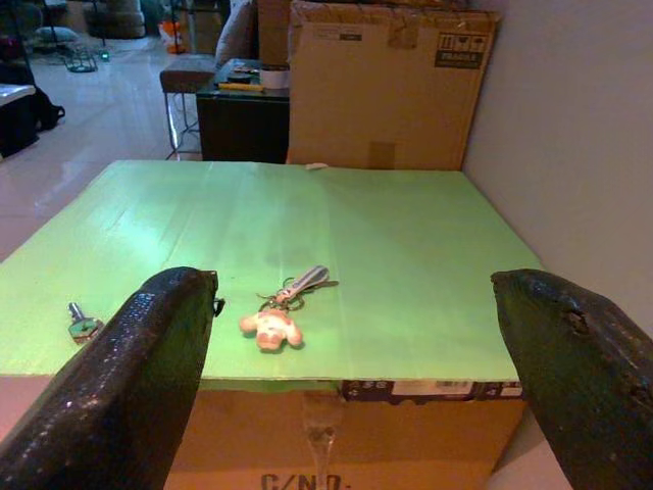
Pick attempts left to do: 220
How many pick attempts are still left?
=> 220 pick attempts
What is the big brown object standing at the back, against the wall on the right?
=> It is a large cardboard box with tape and printed labels on it.
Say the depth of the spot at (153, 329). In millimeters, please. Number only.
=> 68
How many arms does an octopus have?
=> An octopus has eight arms.
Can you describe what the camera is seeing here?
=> Two dark gripper fingers reach over a green surface resting on a cardboard box. A keychain with a small pale figure lies near the middle, and a smaller metal item with a green part is to the left. Behind it are another cardboard box, a stool and a shiny tiled floor.
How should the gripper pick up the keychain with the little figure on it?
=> Grip the strap gently and lift slowly.
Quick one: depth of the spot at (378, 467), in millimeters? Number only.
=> 517
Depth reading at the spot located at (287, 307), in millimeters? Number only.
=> 401
